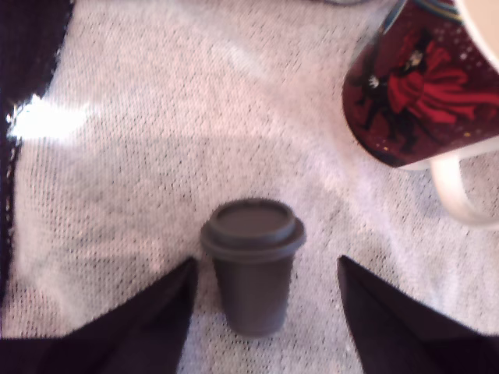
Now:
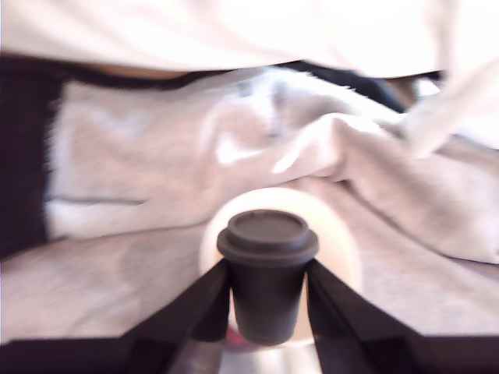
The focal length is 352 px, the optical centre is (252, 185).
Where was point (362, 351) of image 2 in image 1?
on the gripper
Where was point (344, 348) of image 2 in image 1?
on the gripper
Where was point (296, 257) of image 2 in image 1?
moved
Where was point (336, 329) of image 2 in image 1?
on the gripper
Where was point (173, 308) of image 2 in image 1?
on the gripper
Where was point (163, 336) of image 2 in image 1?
on the gripper
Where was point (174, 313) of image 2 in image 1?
on the gripper
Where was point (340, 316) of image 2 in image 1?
on the gripper
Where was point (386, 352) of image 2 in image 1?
on the gripper
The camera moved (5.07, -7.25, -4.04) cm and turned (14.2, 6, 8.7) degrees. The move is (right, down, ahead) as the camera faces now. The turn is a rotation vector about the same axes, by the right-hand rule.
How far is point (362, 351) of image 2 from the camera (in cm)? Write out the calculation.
Match in image 1: it moves with the camera, so can't triangulate
Estimated depth ≈ 7.3 cm
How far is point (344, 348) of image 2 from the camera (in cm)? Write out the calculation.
Match in image 1: it moves with the camera, so can't triangulate
Estimated depth ≈ 8.4 cm
